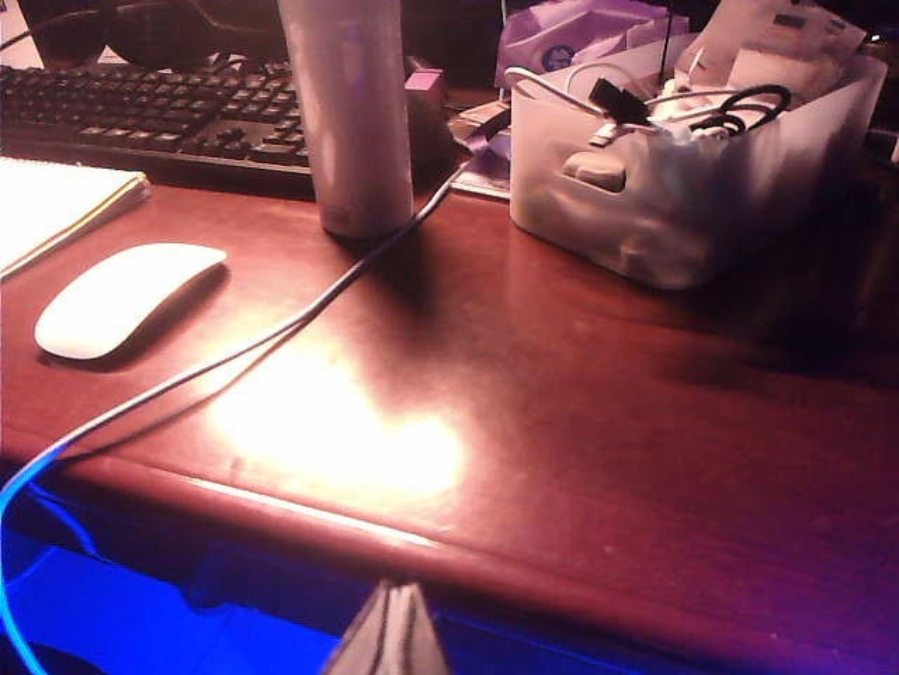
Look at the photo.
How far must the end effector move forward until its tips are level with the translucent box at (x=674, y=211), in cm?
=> 27 centimeters
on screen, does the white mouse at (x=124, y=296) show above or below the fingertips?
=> above
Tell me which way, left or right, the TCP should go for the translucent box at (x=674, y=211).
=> right
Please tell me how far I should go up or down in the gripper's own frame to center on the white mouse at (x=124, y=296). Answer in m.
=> down: 0.07 meters
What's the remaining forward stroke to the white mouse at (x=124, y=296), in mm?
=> 257 millimeters
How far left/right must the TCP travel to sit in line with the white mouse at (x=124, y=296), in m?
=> left: 0.18 meters
